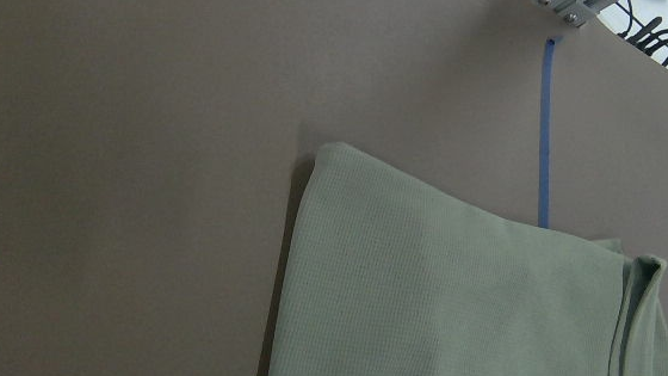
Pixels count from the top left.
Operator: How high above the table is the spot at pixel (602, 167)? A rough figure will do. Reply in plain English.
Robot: Its height is 0 mm.
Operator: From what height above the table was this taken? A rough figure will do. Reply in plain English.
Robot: The camera is at 264 mm.
